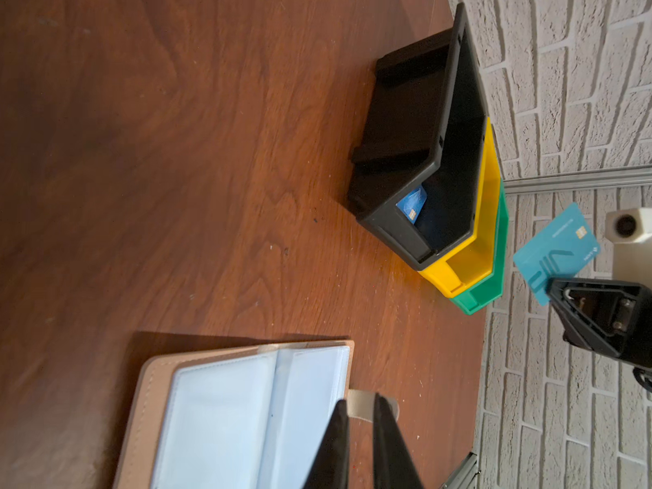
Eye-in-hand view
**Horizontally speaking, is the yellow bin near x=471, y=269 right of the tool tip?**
Yes.

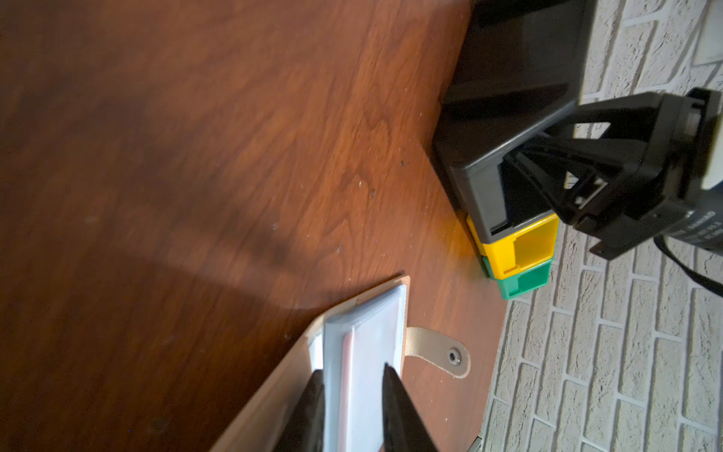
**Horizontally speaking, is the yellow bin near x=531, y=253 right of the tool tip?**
Yes.

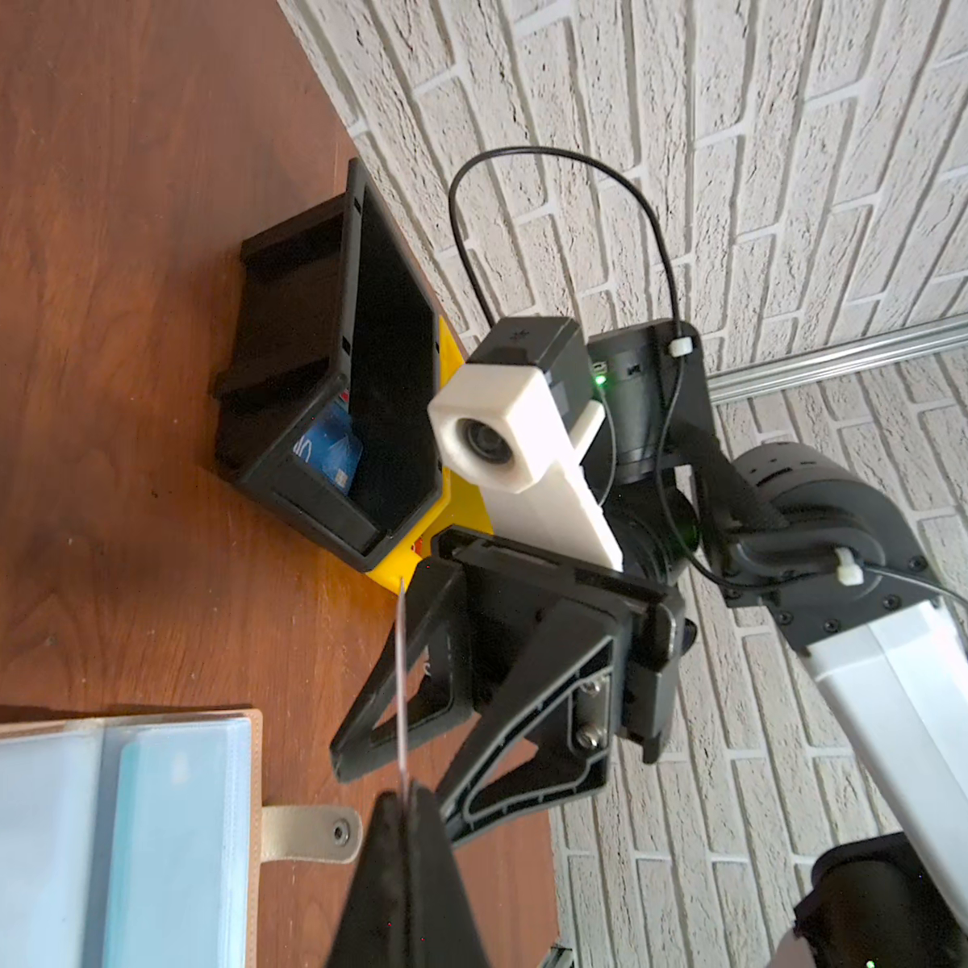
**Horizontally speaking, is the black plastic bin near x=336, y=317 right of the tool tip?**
No.

